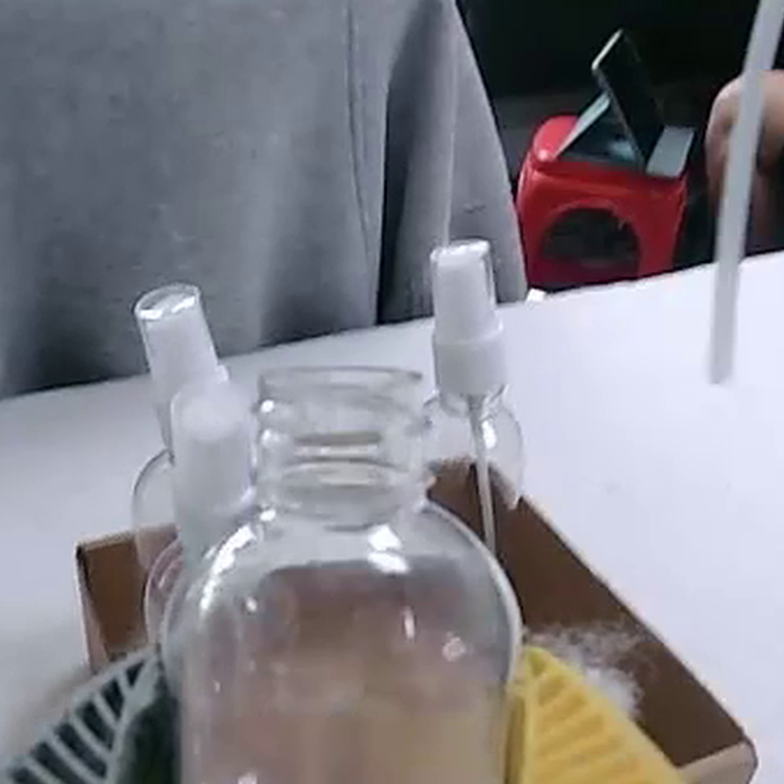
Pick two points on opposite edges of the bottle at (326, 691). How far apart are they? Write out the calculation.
True size: about 3.6 cm
Opposite edges: (172, 691), (503, 691)
Size in pixels = 503 - 172 = 331 px
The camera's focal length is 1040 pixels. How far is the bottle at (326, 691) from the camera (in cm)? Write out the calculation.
Distance = focal length * true size / size in pixels = 1040 * 3.6 / 331 = 11.3 cm
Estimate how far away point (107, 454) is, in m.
0.485
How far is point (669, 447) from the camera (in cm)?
48.5
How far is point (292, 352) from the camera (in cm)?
57.3
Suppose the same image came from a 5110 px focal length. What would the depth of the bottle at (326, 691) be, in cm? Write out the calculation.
Distance = focal length * true size / size in pixels = 5110 * 3.6 / 331 = 55.6 cm
